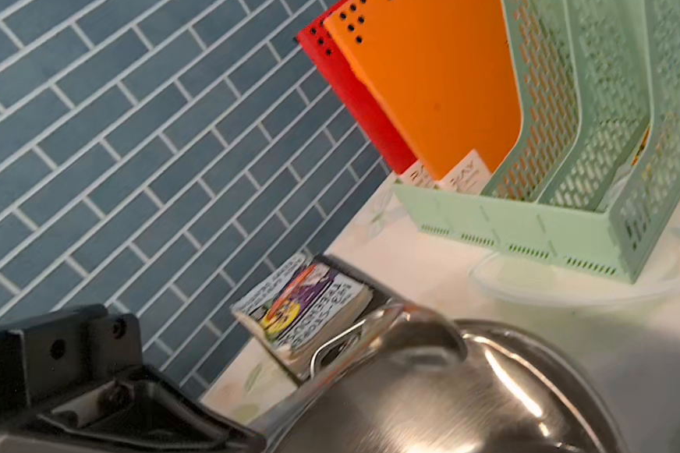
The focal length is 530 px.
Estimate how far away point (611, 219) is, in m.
0.494
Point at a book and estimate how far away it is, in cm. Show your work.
Location: (306, 302)
Endpoints: (266, 346), (332, 266)
Size in the image = sqrt((332 - 266)^2 + (346 - 266)^2) = 104 px
True size ≈ 13.4 cm
Distance from the camera = focal length * true size / size in the image = 530 * 13.4 / 104 = 68.3 cm
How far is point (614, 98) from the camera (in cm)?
62.2
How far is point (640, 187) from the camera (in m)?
0.521
